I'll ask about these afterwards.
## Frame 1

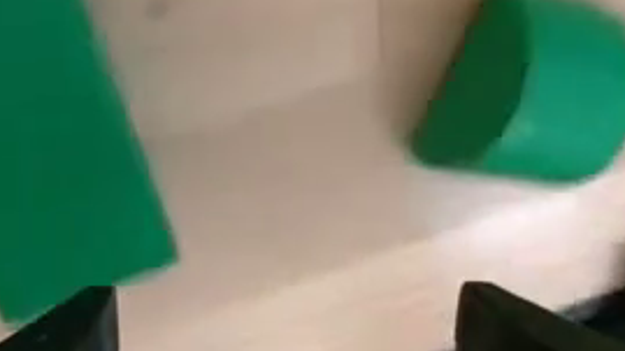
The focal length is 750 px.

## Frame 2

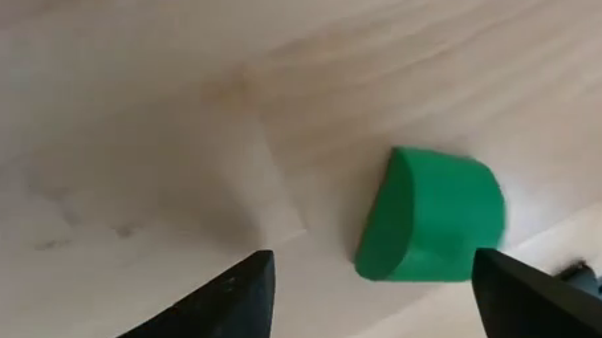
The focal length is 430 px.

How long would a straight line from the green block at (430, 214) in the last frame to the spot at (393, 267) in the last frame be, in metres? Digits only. 0.017
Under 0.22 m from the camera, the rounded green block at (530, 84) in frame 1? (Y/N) Y
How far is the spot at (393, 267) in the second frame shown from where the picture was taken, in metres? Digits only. 0.109
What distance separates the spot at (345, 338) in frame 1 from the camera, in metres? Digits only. 0.196
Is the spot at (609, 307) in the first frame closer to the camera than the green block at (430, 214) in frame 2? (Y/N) N
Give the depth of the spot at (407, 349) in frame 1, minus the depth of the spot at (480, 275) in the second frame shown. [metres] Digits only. 0.113
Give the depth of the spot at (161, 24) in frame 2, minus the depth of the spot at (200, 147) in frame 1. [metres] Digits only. -0.058
